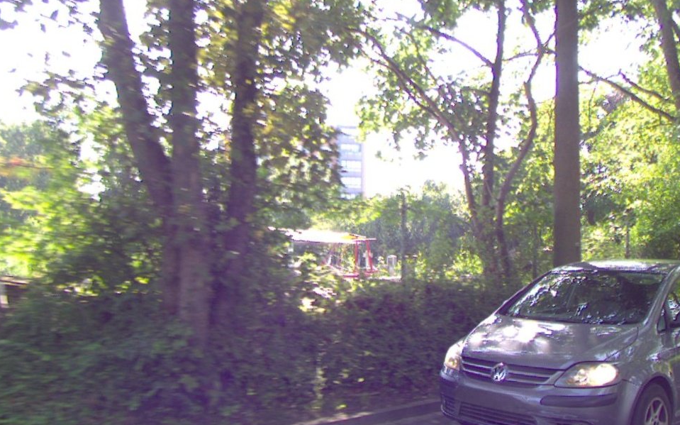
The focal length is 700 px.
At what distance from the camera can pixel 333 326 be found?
7.78 m

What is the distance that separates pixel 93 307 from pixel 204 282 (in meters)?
1.10

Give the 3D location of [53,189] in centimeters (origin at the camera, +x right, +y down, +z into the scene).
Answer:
(-256, -20, 619)

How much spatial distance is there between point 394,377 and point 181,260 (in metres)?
2.85

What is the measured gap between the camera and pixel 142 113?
613 cm

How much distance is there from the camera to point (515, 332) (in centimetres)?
603

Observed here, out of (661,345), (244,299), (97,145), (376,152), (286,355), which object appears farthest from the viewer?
(376,152)

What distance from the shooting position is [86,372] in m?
5.50

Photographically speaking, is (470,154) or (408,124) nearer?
(470,154)

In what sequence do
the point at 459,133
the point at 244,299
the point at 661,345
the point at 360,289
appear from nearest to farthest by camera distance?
the point at 661,345 → the point at 244,299 → the point at 360,289 → the point at 459,133

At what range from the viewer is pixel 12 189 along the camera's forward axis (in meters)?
6.97

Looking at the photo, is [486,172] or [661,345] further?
[486,172]

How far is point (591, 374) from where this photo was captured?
20.1 ft

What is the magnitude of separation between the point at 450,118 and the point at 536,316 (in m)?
5.51

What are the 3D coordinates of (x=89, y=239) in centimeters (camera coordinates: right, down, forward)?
(-246, 25, 677)

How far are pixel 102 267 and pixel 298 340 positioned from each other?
2.15 m

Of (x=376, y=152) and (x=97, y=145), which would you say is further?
(x=376, y=152)

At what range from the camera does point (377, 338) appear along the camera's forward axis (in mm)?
7716

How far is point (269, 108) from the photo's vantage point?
6.61 meters

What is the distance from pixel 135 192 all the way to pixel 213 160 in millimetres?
790

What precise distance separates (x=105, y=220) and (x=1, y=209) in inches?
51.7

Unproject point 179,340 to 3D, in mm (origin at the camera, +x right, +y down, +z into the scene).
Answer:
(-1333, 1011, 5685)

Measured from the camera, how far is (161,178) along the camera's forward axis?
20.5 feet
